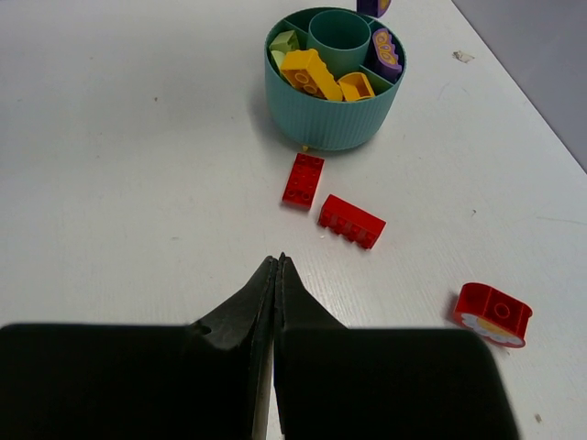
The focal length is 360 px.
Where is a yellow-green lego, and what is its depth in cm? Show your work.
Location: (304, 71)
Edges: (296, 88), (327, 68)
Size in pixels = √((327 - 296)² + (88 - 68)²) = 37 px
Physical size ≈ 3.6 cm
Distance from the camera = focal length × physical size / size in pixels = 360 × 3.6 / 37 = 35.0 cm
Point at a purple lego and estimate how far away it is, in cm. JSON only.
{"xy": [388, 66], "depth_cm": 35.6}
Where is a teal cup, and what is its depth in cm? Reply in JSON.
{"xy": [339, 34], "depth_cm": 38.0}
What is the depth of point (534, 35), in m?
0.47
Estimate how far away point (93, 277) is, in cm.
34.7
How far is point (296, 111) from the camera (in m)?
0.37
